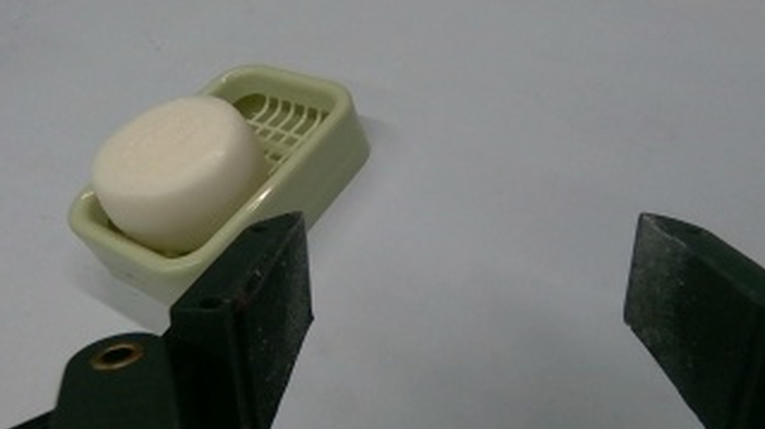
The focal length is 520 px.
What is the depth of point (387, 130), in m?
0.275
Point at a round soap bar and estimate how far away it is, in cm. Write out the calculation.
Pixel: (181, 166)
Edges: (120, 227), (237, 110)
Span in the image = √((237 − 120)² + (227 − 110)²) = 165 px
True span ≈ 6.5 cm
Distance from the camera = focal length × true span ÷ span in the image = 520 × 6.5 ÷ 165 = 20.5 cm
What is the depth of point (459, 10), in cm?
33.9
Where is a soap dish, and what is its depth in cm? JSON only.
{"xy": [298, 111], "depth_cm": 27.0}
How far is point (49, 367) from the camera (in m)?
0.211
